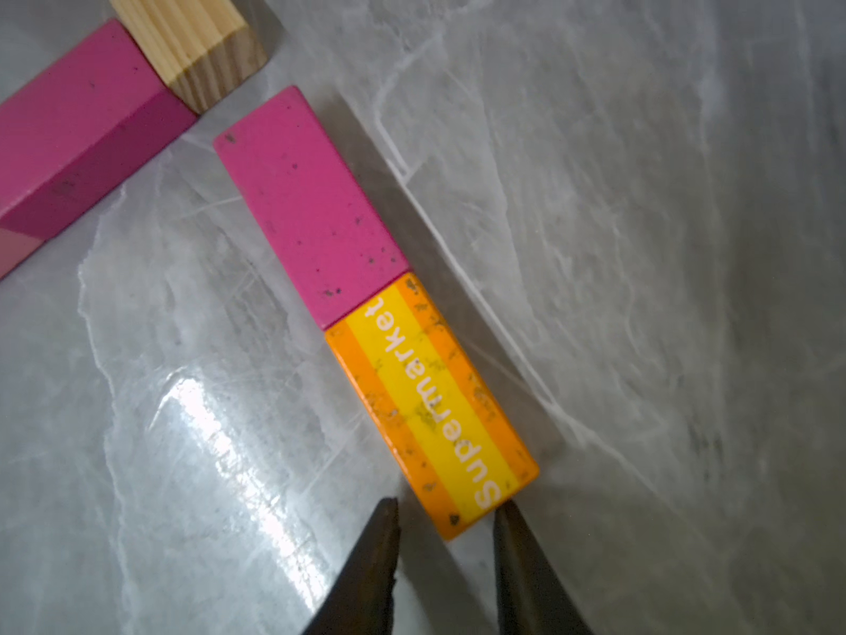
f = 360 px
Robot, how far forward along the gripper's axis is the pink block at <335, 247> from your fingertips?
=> 2.7 centimetres
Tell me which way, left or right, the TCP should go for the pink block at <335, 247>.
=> left
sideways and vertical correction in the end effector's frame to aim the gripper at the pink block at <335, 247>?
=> 3.0 centimetres to the left; 6.1 centimetres up
